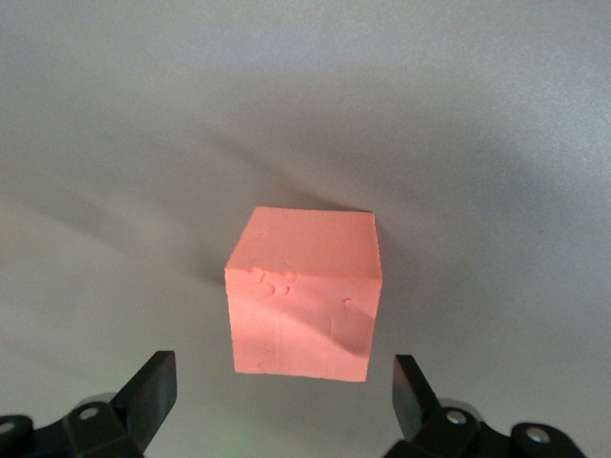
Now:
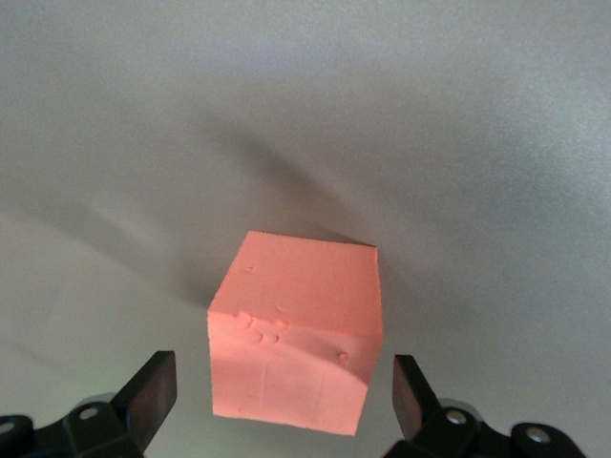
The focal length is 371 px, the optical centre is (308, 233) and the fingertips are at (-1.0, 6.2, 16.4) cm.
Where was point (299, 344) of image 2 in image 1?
[307, 294]
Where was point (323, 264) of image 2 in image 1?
[325, 228]
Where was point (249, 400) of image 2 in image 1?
[267, 354]
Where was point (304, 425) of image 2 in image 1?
[318, 375]
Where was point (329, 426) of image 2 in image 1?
[342, 374]
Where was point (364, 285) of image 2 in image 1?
[363, 243]
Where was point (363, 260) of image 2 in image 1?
[361, 222]
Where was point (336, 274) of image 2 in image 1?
[337, 235]
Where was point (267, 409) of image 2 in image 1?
[284, 362]
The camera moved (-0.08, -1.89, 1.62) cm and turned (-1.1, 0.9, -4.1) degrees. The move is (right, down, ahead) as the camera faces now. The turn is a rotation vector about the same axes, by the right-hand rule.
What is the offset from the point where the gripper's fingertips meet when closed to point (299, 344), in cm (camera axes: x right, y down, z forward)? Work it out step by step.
In image 1: (307, 294)
Lens distortion: small
Corrected for the turn = (307, 294) rotated by (1.1, -0.9, 4.1) degrees = (297, 286)
Parallax in y = 286 - 344 = -58 px
Pixels from centre = 286 - 233 = 53 px
Depth = (focal length * move down - pixels from centre * move ahead) / parallax = (371 * (-1.89) - 53 * 1.62) / (-58) = (-701.19 - 85.86) / (-58) = -787.05 / (-58) = 13.6 cm
Right of the camera = (x - centre x) * depth / focal length = (299 - 308) * 13.6 / 371 = -0.3 cm
Down from the camera = (y - centre y) * depth / focal length = (344 - 233) * 13.6 / 371 = 4.1 cm
From the fingertips = (right, down, depth) - fingertips = (-0.3, 4.1, 13.6) - (-1.0, 6.2, 16.4) = (0.7, -2.1, -2.8) cm
If I closed now, would that point be between the fingertips? no
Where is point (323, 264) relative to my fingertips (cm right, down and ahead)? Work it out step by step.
In image 1: (325, 228)
Lens distortion: small
Corrected for the turn = (325, 228) rotated by (1.1, -0.9, 4.1) degrees = (320, 222)
Parallax in y = 222 - 264 = -42 px
Pixels from centre = 222 - 233 = -11 px
Depth = (focal length * move down - pixels from centre * move ahead) / parallax = (371 * (-1.89) - (-11) * 1.62) / (-42) = (-701.19 - (-17.82)) / (-42) = -683.37 / (-42) = 16.3 cm
Right of the camera = (x - centre x) * depth / focal length = (323 - 308) * 16.3 / 371 = 0.7 cm
Down from the camera = (y - centre y) * depth / focal length = (264 - 233) * 16.3 / 371 = 1.4 cm
From the fingertips = (right, down, depth) - fingertips = (0.7, 1.4, 16.3) - (-1.0, 6.2, 16.4) = (1.7, -4.8, -0.1) cm
If I closed now, would that point be between the fingertips? no
